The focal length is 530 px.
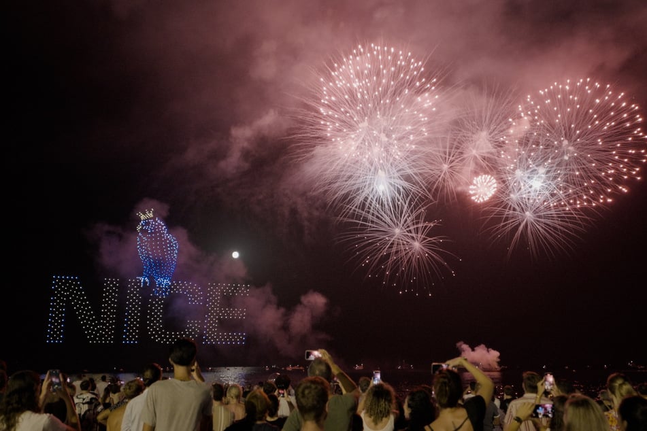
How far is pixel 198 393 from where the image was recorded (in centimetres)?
414

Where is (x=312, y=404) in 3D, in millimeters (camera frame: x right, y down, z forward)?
(-75, 1301, 3652)

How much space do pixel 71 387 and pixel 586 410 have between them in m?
6.92

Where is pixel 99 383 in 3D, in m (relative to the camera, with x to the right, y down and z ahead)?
(-4.56, 3.42, 10.84)

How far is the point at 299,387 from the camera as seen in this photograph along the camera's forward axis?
3695mm

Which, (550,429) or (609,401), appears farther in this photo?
(609,401)

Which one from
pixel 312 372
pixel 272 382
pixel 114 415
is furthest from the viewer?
pixel 272 382

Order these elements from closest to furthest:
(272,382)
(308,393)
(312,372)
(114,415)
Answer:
(308,393) < (312,372) < (114,415) < (272,382)

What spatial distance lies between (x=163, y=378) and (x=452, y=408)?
7.94 ft

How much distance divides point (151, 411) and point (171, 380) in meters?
0.27

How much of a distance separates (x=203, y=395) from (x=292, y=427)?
2.66ft

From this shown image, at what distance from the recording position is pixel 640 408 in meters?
3.31

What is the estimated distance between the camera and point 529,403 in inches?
166

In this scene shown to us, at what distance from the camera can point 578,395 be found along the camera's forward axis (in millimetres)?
3605

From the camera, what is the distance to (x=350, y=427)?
436 cm

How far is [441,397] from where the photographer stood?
4031mm

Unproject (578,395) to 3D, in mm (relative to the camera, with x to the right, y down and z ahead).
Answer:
(1702, 1205, 3549)

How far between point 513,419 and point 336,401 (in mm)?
1413

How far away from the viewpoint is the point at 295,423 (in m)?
3.84

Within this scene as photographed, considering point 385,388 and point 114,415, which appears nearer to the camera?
point 385,388

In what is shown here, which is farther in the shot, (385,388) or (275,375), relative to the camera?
(275,375)

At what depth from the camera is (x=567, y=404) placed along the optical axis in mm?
3461

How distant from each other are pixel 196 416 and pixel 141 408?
3.10 feet
